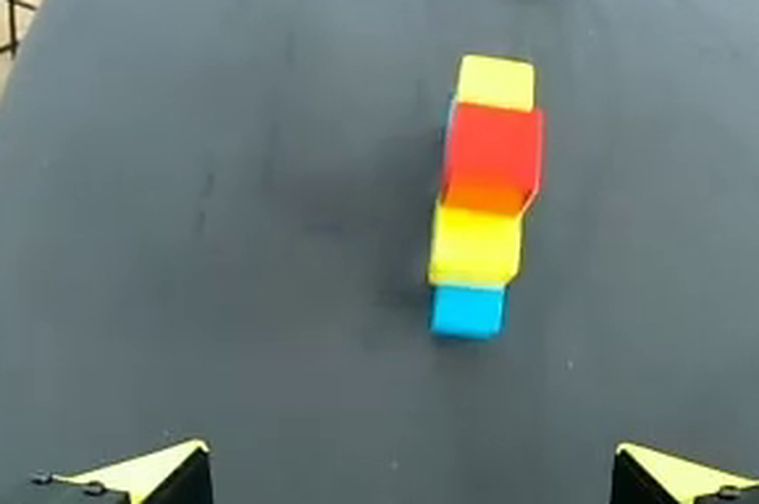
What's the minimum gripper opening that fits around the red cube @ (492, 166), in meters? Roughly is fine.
About 0.03 m.
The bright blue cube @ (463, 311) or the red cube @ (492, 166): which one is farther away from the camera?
The bright blue cube.
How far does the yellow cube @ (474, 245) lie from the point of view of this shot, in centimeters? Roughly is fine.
About 20 cm.
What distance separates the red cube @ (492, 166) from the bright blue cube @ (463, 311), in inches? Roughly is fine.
About 4 in.
